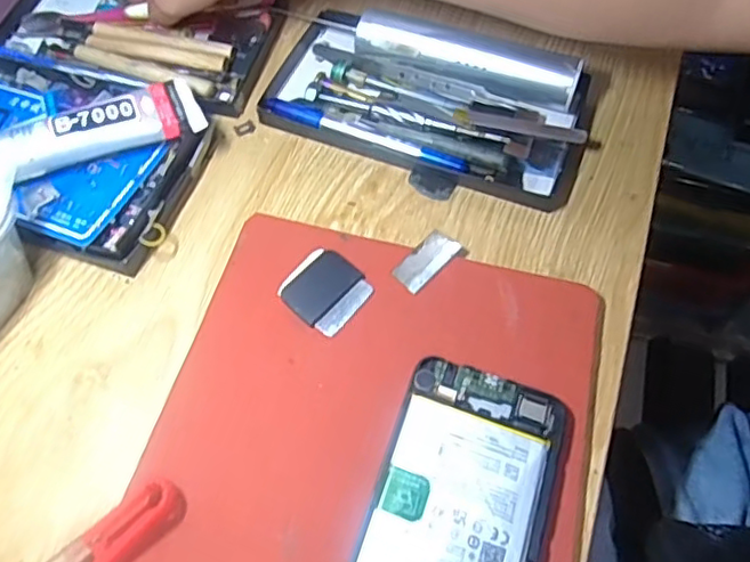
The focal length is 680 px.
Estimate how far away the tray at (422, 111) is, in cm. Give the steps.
Opposite edges: (277, 72), (587, 147)
True span ≈ 20.4 cm
Apparent span = √((587 - 277)² + (147 - 72)²) = 319 px
Depth = focal length · true span / apparent span = 680 · 20.4 / 319 = 43.5 cm
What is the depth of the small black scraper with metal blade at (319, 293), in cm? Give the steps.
Opposite edges: (351, 263), (299, 319)
True span ≈ 4.1 cm
Apparent span = √((351 - 299)² + (319 - 263)²) = 76 px
Depth = focal length · true span / apparent span = 680 · 4.1 / 76 = 36.7 cm
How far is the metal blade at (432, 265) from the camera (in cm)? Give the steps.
Opposite edges: (400, 284), (454, 239)
True span ≈ 3.8 cm
Apparent span = √((454 - 400)² + (284 - 239)²) = 70 px
Depth = focal length · true span / apparent span = 680 · 3.8 / 70 = 36.9 cm
